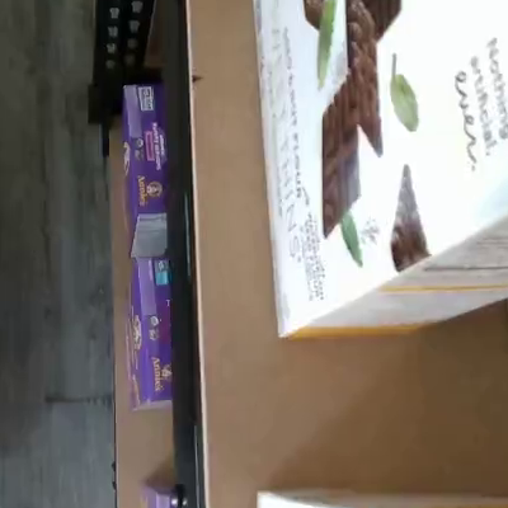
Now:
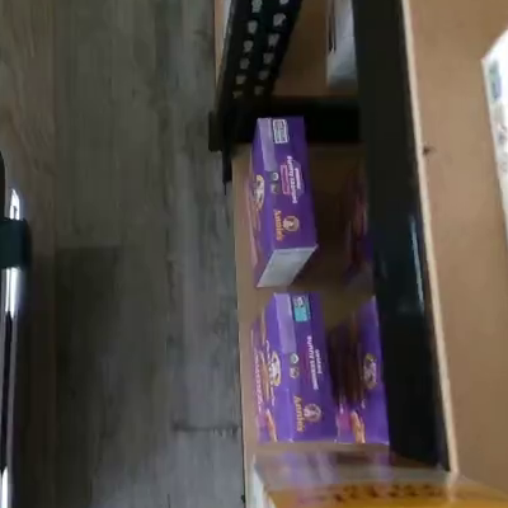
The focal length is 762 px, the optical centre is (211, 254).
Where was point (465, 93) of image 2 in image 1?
[234, 26]
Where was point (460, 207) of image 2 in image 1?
[224, 132]
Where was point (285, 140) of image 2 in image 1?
[150, 107]
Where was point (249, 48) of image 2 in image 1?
[116, 16]
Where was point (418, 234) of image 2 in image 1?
[189, 159]
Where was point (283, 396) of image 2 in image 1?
[144, 358]
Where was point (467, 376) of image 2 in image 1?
[221, 287]
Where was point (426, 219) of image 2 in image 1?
[193, 143]
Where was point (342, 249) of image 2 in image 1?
hidden
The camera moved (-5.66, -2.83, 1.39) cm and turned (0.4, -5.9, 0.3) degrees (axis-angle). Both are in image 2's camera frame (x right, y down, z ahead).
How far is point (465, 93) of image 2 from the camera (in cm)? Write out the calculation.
In image 1: (234, 26)
Lens distortion: small
Without the rotation = (234, 26) rotated by (-0.4, 5.9, -0.3) degrees = (312, 30)
Parallax in x = 312 - 465 = -153 px
Pixels from centre = 312 - 211 = 101 px
Depth = (focal length · move right - pixels from centre · move ahead) / parallax = (762 · (-5.66) - 101 · 1.39) / (-153) = (-4312.92 - 140.39) / (-153) = -4453.31 / (-153) = 29.1 cm
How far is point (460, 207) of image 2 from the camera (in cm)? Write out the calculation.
In image 1: (224, 132)
Lens distortion: small
Without the rotation = (224, 132) rotated by (-0.4, 5.9, -0.3) degrees = (302, 136)
Parallax in x = 302 - 460 = -158 px
Pixels from centre = 302 - 211 = 91 px
Depth = (focal length · move right - pixels from centre · move ahead) / parallax = (762 · (-5.66) - 91 · 1.39) / (-158) = (-4312.92 - 126.49) / (-158) = -4439.41 / (-158) = 28.1 cm
